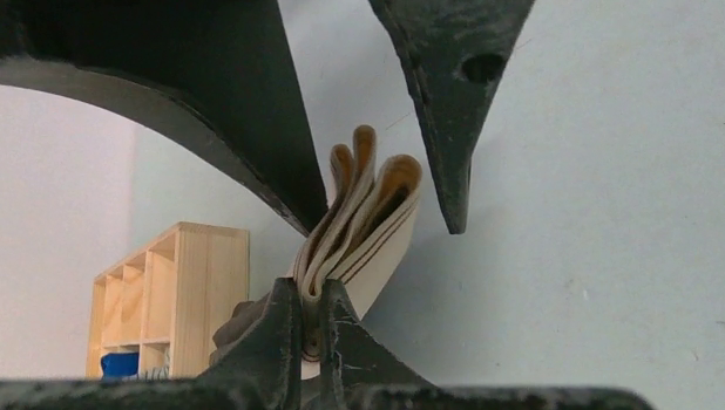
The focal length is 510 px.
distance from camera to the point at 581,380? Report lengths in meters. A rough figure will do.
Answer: That's 0.17m.
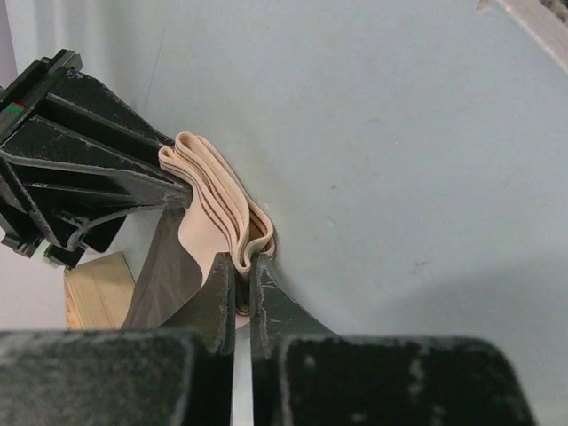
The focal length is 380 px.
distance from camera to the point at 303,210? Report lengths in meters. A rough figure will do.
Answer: That's 0.13m.
